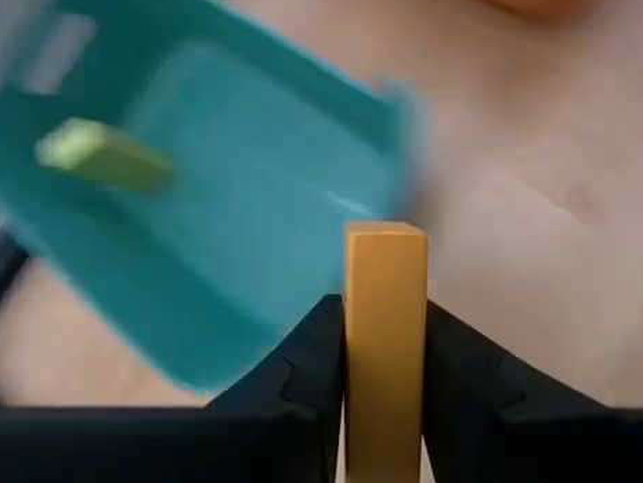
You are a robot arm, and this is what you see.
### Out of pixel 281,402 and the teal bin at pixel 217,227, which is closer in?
Pixel 281,402.

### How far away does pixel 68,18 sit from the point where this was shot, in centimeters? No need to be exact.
~23 cm.

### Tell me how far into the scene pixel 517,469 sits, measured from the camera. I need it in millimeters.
~51 mm.

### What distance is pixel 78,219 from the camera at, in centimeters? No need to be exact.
~24 cm.

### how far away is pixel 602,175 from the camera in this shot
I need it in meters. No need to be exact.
~0.20 m.

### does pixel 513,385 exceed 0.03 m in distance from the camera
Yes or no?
Yes.

